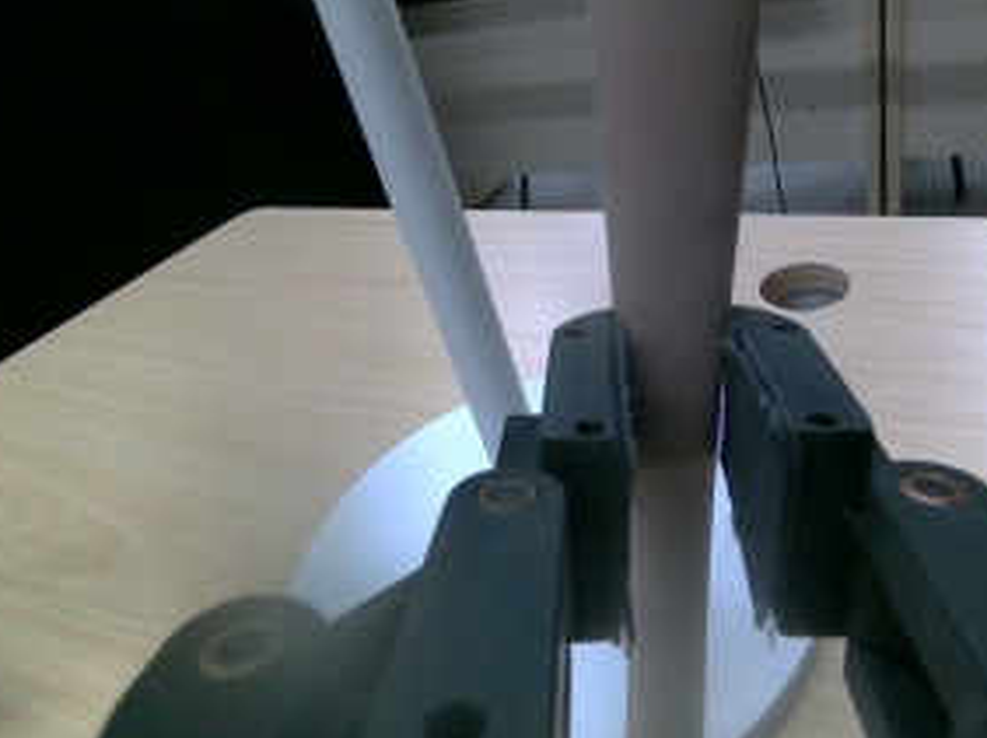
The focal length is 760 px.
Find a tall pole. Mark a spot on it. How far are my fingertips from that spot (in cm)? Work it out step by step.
Where the fingertips would meet: at (664, 372), depth ≈ 11.2 cm
Tall pole: at (397, 173), depth ≈ 20.7 cm
Forward = object depth − fingertip depth = 20.7 − 11.2 = 9.5 cm
Right of the fingertips ≈ -6.5 cm
Down from the fingertips ≈ -4.9 cm
Straight-line distance = √(forward² + right² + down²) = √(9.5² + (-6.5)² + (-4.9)²) = 12.5 cm
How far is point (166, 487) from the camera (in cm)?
39.3
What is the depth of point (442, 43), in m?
1.733
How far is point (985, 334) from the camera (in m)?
0.361
